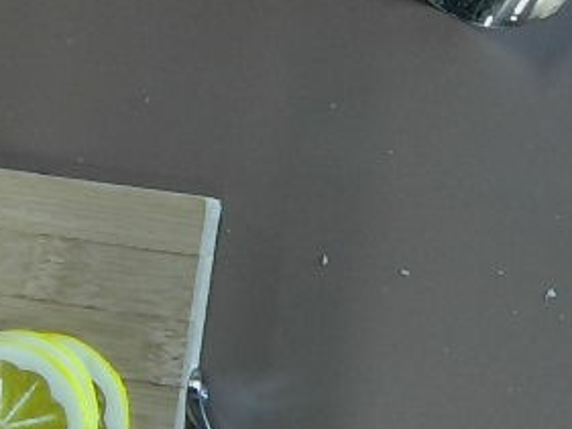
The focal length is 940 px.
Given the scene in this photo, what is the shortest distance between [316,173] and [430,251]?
0.050 m

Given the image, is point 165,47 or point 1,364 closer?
point 1,364

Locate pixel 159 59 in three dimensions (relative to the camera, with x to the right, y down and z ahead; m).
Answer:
(-0.046, -0.057, 0.350)

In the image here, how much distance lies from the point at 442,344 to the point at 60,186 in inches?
5.68

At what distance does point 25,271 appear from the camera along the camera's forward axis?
33.9cm

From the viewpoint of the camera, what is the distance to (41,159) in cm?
35.6

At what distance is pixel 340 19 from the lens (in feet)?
1.112

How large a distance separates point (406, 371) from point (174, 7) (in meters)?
0.156

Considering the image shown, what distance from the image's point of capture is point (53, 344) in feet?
1.078

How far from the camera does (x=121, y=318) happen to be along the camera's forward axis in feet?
1.094

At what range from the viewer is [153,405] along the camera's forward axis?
0.331 meters

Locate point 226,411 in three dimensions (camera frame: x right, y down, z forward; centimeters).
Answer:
(-2.0, 7.0, 34.4)

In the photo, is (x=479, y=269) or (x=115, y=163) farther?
(x=115, y=163)

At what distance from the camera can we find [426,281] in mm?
334

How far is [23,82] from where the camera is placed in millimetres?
358

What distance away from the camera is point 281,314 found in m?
0.342

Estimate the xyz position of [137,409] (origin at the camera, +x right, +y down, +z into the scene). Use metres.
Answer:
(-0.049, 0.066, 0.332)

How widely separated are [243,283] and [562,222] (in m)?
0.116

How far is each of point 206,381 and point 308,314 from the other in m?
0.043

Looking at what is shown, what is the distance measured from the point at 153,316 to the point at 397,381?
0.088 meters
